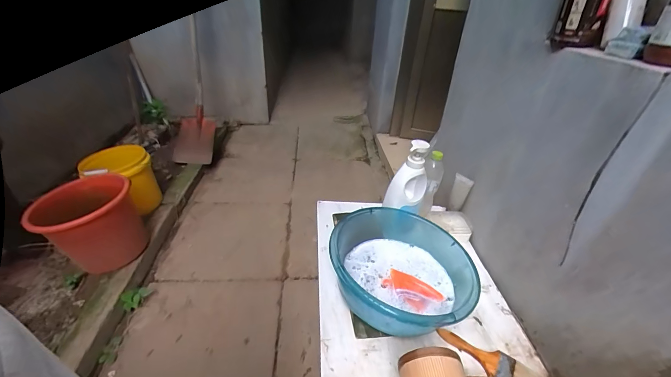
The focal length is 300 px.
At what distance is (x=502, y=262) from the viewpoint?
0.754 meters

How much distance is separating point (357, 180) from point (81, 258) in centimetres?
133.7

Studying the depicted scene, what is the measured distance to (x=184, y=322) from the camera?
1027 mm

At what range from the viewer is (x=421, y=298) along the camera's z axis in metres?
0.673

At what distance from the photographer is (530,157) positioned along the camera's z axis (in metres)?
0.694

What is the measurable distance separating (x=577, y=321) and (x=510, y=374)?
157 mm

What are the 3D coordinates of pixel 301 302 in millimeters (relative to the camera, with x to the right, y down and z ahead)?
(-125, 419, 1119)

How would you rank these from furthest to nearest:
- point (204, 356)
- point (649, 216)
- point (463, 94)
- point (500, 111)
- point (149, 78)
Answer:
point (149, 78)
point (463, 94)
point (204, 356)
point (500, 111)
point (649, 216)

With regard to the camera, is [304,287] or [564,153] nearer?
[564,153]

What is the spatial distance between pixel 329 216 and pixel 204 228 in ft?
2.553

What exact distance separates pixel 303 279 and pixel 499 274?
718 mm

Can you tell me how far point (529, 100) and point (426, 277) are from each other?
0.485 m

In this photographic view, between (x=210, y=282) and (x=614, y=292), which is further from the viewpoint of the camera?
(x=210, y=282)

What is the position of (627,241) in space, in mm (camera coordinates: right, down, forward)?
(447, 82, 465)

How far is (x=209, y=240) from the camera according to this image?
1.384m

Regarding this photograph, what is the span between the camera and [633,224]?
1.492 ft

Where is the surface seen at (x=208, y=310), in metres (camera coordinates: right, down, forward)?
(-0.445, 0.428, 1.066)

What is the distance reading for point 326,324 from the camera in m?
0.636

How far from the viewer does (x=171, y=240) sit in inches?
52.43

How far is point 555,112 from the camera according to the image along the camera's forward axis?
0.629 meters

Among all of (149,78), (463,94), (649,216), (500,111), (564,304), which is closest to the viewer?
(649,216)

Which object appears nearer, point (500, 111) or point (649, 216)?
point (649, 216)

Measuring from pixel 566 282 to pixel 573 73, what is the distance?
397mm
